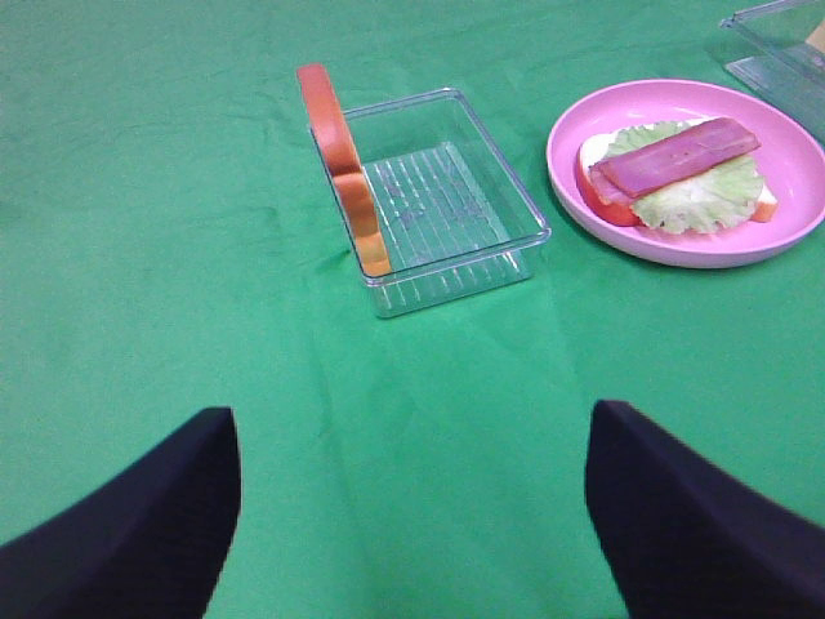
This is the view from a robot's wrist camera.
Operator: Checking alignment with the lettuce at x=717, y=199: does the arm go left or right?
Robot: Right
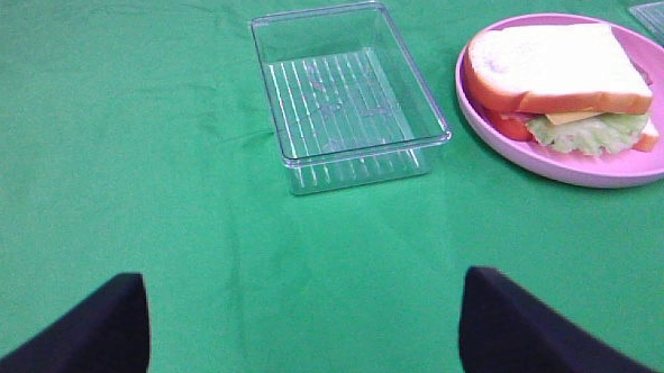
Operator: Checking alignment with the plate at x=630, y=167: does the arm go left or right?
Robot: Right
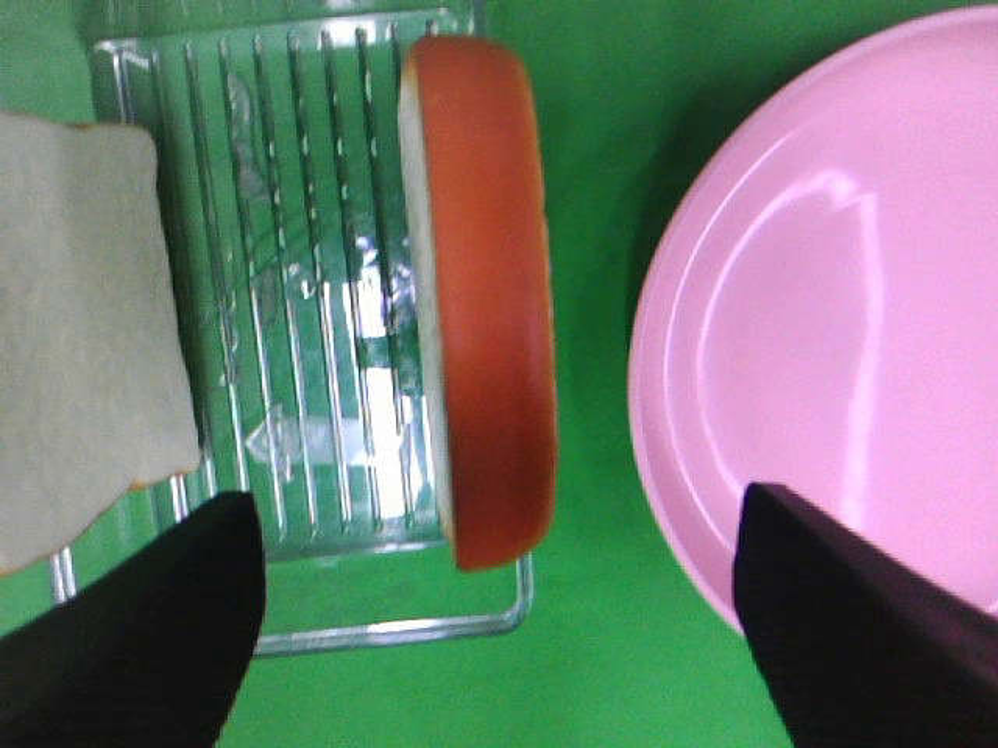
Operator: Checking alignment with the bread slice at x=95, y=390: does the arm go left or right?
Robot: Left
